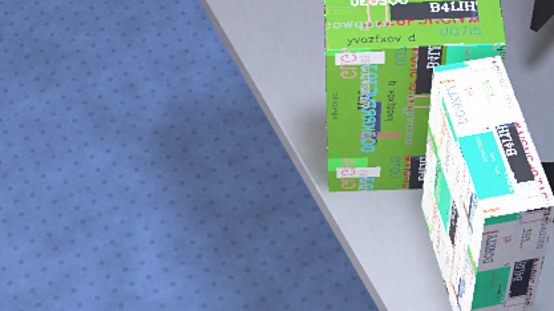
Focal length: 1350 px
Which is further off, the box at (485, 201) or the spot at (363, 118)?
That would be the spot at (363, 118).
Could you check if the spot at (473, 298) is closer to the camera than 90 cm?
No.
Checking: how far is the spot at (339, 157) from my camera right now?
I'd estimate 128 cm.
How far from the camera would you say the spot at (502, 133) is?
Somewhere near 109 cm.
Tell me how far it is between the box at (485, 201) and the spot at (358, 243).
I'd say 26 cm.
